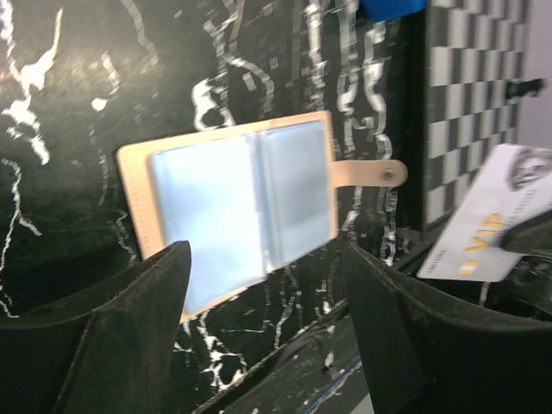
tool tip to the thin credit card at (509, 193) along axis (inches)	1
the thin credit card at (509, 193) L/R	right
